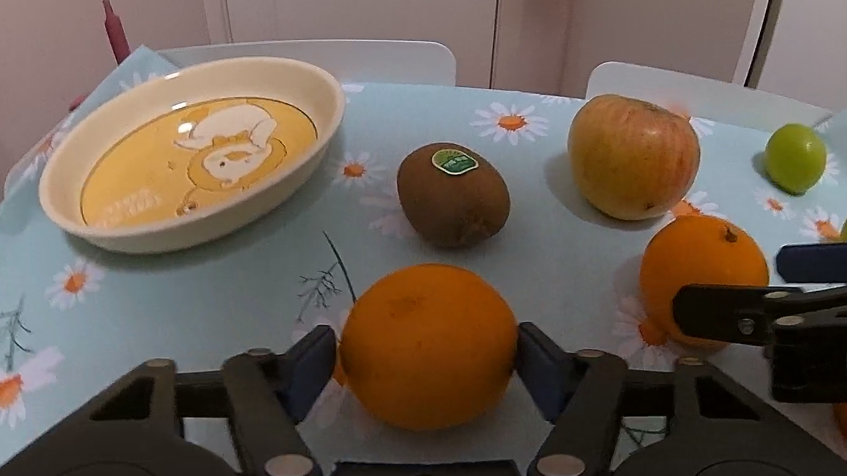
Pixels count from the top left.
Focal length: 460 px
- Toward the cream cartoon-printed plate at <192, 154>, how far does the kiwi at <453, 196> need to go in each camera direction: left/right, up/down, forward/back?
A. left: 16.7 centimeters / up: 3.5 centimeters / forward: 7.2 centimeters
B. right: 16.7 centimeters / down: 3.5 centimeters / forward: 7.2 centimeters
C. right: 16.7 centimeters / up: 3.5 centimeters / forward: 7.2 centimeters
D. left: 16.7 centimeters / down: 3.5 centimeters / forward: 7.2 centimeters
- A
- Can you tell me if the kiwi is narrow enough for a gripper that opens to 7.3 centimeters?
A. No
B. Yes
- B
